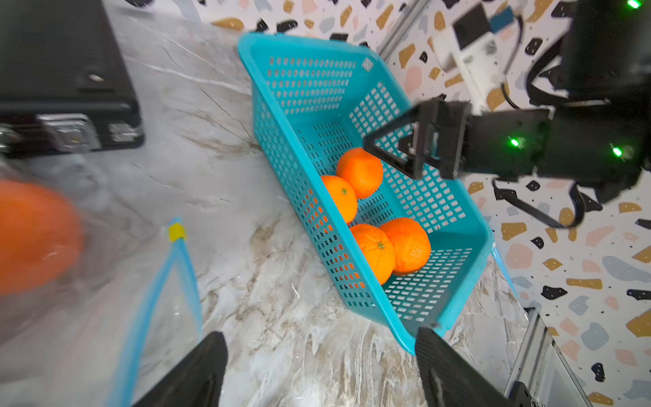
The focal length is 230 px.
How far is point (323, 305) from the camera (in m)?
0.28
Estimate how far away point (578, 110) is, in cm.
17.6
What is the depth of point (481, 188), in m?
0.56
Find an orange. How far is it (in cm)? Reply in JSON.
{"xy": [360, 170], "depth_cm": 31.8}
